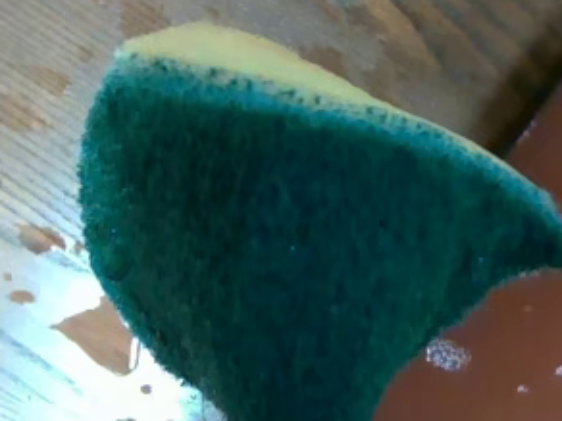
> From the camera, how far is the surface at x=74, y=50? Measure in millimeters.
308 mm
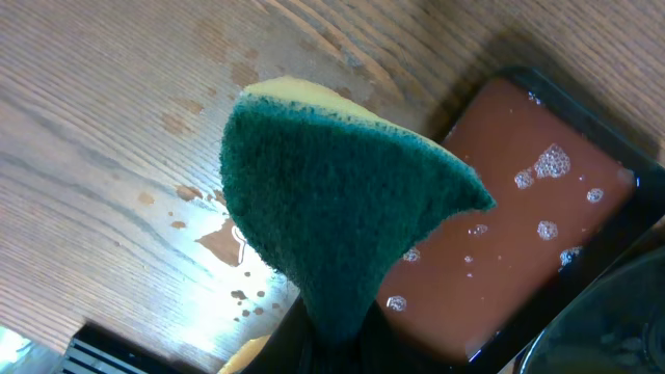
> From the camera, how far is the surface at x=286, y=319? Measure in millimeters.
77 mm
